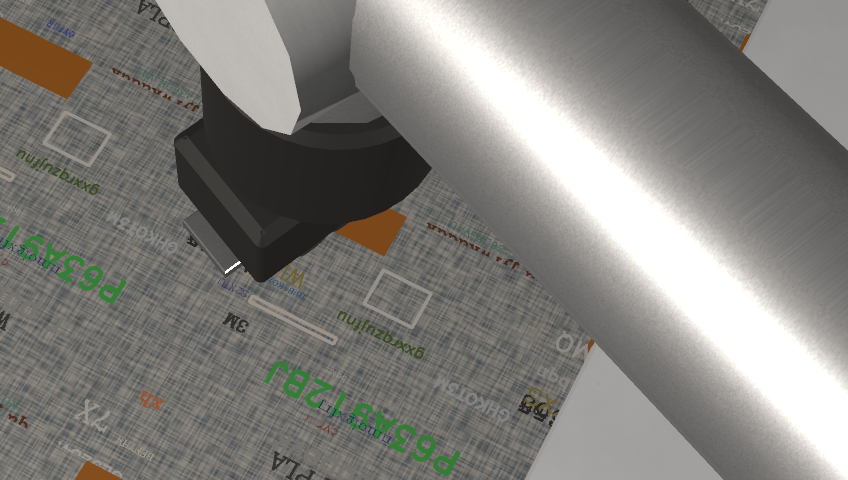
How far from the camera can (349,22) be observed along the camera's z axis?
1.156 ft

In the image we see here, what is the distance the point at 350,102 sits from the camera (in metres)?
0.43

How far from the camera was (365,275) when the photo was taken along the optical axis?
1.58 metres

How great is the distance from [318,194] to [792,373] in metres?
0.20

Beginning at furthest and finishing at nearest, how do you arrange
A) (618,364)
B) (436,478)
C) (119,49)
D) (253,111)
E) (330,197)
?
(119,49)
(436,478)
(330,197)
(253,111)
(618,364)

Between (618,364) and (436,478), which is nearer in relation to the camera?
(618,364)

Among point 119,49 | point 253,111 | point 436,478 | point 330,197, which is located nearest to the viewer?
point 253,111

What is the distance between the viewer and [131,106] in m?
1.64

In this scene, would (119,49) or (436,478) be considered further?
(119,49)

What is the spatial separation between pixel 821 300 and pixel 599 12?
0.07 metres

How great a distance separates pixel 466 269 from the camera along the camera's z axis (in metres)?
1.59

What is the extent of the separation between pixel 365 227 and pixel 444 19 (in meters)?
1.26

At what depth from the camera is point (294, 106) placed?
14.33 inches

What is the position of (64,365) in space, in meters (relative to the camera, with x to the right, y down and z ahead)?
(-0.316, 0.110, 1.527)

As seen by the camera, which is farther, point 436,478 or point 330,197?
point 436,478

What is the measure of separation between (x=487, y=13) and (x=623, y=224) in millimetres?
50

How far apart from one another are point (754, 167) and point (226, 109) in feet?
0.58

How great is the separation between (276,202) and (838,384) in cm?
22.6

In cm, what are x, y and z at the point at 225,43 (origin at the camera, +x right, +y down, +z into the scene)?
(-4.3, -4.3, 38.1)

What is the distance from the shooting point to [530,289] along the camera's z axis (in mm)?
1582

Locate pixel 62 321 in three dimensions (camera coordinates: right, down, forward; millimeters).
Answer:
(-321, 72, 1544)

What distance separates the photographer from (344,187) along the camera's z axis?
0.47 m

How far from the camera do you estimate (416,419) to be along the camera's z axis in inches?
60.03
